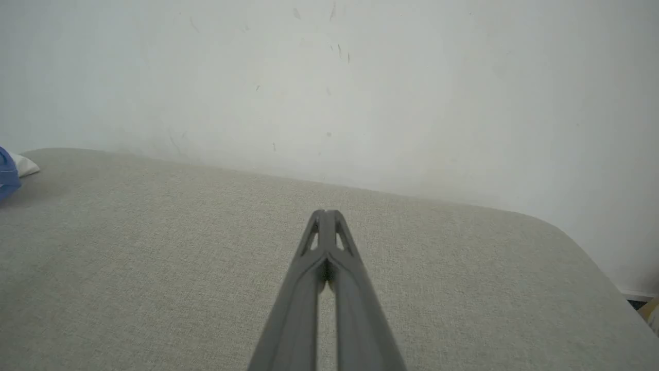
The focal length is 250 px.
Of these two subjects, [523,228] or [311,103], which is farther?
[311,103]

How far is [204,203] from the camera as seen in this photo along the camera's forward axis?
14.18 inches

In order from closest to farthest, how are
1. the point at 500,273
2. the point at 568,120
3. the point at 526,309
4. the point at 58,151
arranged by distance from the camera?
the point at 526,309 < the point at 500,273 < the point at 568,120 < the point at 58,151

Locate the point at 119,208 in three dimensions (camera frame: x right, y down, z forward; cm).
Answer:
(-28.0, 3.2, 33.4)

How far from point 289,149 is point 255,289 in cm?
38.5

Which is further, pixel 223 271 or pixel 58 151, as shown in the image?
pixel 58 151

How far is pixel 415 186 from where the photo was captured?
580 millimetres

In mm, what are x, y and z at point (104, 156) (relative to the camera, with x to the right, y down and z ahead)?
(-440, -56, 488)

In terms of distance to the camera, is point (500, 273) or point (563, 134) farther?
point (563, 134)

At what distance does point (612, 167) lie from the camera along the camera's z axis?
0.477 metres

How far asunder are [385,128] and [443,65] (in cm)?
14.9

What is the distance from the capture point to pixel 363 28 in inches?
16.84

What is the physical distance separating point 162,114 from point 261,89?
0.266 metres

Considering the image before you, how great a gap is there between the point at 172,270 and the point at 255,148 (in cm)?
38.3

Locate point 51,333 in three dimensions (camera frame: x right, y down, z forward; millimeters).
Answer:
(-232, 124, 197)

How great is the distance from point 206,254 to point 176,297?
0.177ft

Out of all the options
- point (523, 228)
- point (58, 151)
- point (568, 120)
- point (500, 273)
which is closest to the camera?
point (500, 273)

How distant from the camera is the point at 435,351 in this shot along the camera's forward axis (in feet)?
0.708

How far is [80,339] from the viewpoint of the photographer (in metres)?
0.196

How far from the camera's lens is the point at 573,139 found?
464 mm

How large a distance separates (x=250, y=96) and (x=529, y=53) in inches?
20.14

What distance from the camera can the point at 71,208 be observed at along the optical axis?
0.328 m

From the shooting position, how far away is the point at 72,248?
27.0 cm
